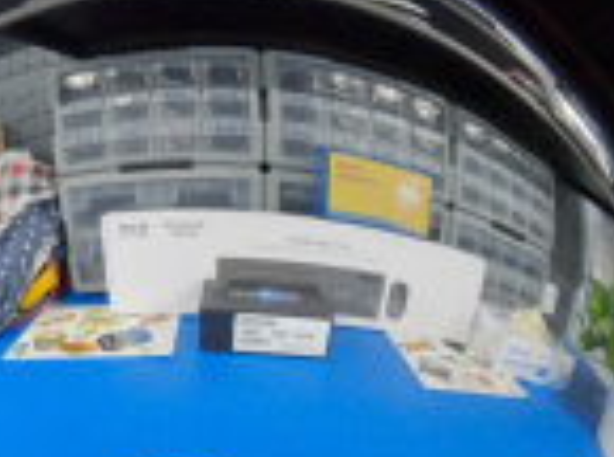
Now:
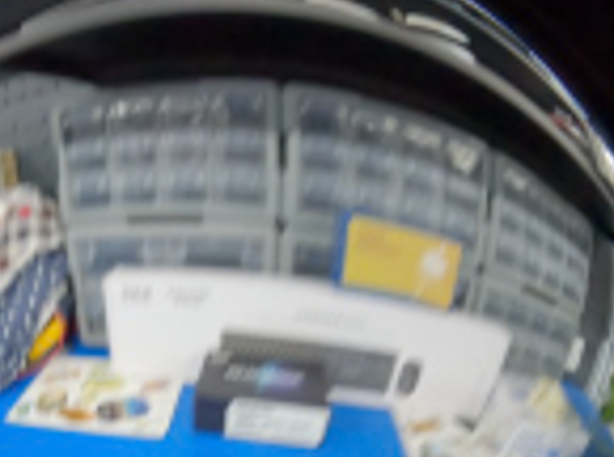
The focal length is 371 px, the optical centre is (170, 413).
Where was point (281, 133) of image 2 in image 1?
[262, 89]
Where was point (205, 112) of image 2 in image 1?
[192, 73]
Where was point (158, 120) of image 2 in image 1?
[150, 81]
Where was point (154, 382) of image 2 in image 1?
[152, 317]
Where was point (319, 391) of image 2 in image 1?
[319, 305]
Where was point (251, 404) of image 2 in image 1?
[256, 316]
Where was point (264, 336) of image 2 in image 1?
[258, 263]
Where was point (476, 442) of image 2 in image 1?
[468, 360]
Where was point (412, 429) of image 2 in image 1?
[406, 348]
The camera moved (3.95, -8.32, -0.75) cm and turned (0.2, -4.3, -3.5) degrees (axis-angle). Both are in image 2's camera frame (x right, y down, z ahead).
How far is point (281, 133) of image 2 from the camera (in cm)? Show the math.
In image 1: (262, 89)
Lens distortion: too large to triangulate
Depth by eye ≈ 31.3 cm
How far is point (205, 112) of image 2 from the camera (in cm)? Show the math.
In image 1: (192, 73)
Lens distortion: too large to triangulate
Depth by eye ≈ 31.7 cm
